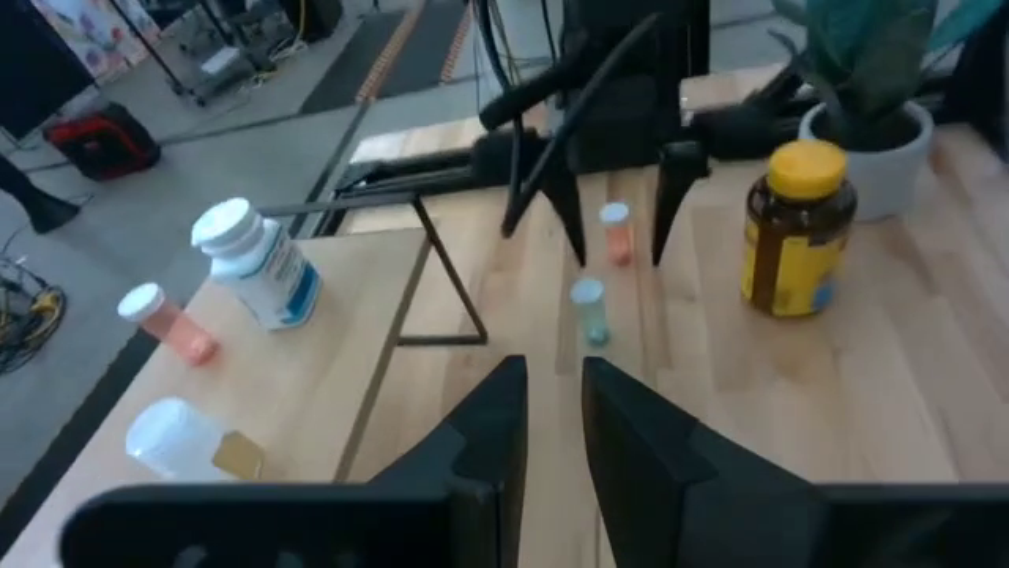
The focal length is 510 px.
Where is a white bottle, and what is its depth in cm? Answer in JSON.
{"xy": [260, 267], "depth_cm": 32.3}
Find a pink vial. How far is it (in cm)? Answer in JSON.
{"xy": [148, 310], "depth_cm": 31.4}
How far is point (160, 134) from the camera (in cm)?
358.7
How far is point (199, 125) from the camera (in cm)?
349.3
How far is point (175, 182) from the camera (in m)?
3.02
